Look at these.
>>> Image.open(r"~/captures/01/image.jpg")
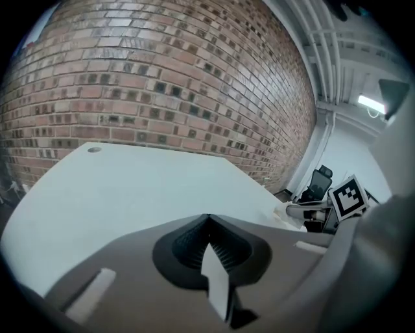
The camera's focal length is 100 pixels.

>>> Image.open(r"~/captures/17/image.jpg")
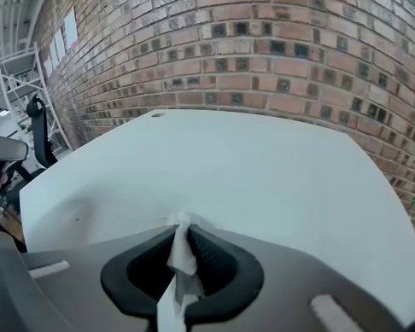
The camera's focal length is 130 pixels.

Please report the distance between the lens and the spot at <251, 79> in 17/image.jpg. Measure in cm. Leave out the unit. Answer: 38.3
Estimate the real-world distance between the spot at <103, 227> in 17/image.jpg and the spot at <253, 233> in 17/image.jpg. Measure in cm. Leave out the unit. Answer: 16.7
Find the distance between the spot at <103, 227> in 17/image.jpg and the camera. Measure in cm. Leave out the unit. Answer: 11.1
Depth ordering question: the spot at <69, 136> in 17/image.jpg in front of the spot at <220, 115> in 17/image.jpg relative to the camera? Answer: No
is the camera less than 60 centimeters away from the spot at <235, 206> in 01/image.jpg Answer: Yes
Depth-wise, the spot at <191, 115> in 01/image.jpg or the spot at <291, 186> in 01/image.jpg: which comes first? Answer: spot at <191, 115> in 01/image.jpg
